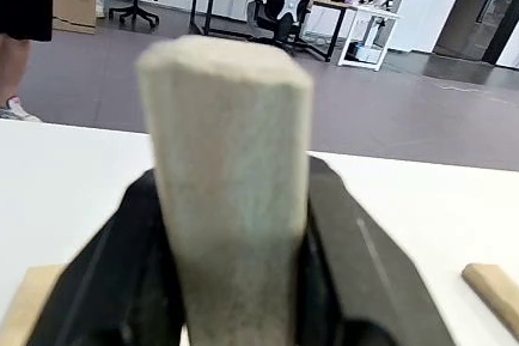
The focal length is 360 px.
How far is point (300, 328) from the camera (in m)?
0.069
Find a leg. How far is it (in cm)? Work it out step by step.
Location: (229, 202)
Opposite edges: (165, 226), (305, 226)
Size in pixels = 305 - 165 = 140 px
True size ≈ 2.4 cm
Distance = focal length · true size / size in pixels = 360 · 2.4 / 140 = 6.2 cm
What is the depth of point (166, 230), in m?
0.063
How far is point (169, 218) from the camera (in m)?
0.061
